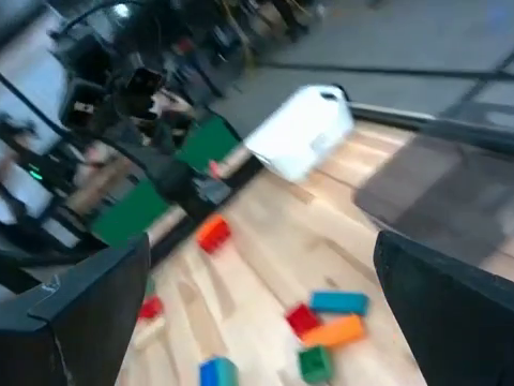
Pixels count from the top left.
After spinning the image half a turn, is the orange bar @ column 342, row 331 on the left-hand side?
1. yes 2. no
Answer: 1
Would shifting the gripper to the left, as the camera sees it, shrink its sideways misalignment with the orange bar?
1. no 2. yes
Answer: 1
